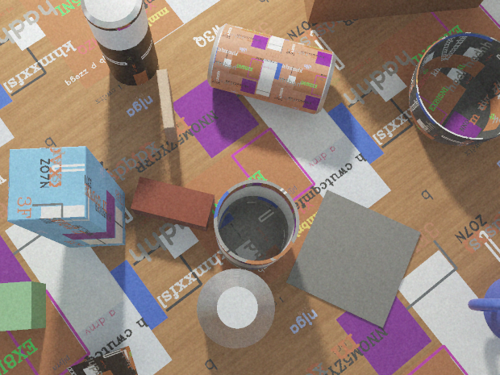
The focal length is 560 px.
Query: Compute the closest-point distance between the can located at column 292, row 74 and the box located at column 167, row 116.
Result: 39 millimetres
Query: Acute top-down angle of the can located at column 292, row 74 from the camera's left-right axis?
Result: 15 degrees
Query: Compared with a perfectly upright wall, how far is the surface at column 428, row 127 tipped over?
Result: 10 degrees
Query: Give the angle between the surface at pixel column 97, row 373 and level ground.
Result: 51 degrees
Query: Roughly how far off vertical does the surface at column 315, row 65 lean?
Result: 89 degrees
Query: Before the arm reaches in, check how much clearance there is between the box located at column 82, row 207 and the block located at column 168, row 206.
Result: 10 millimetres
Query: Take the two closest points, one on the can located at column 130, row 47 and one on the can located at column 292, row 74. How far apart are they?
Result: 60 millimetres
